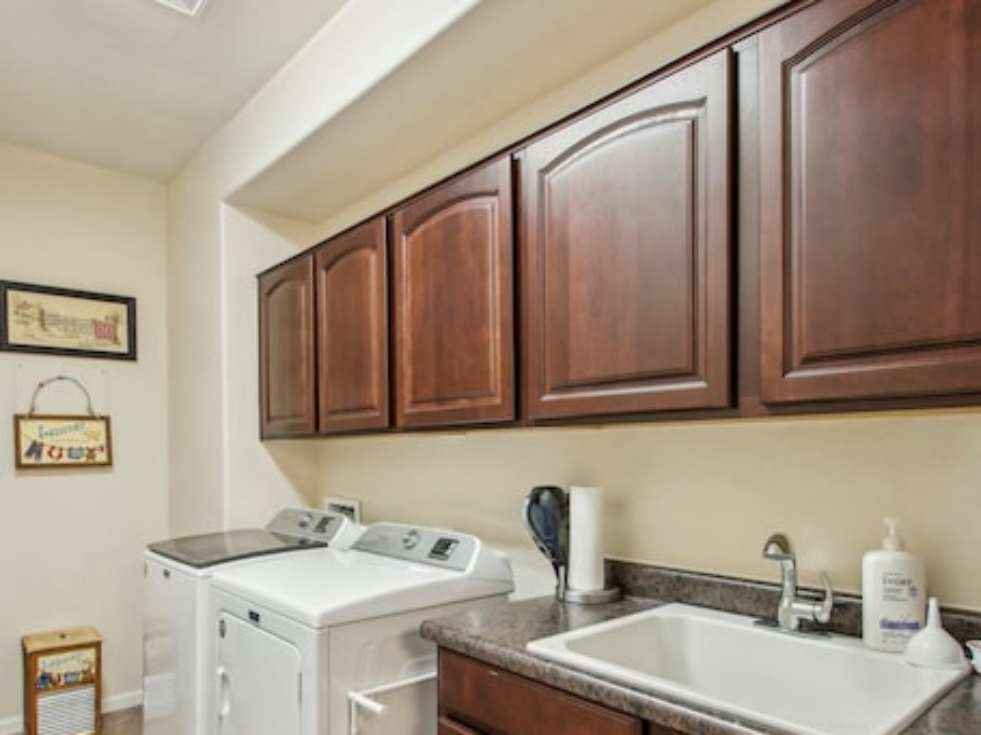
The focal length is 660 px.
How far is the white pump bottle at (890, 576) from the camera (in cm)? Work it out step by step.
Opposite edges: (892, 517), (895, 652)
Real size ≈ 25.7 cm
Size in pixels = √((895 - 892)² + (652 - 517)²) = 135 px
Depth = focal length · real size / size in pixels = 660 · 25.7 / 135 = 125.6 cm
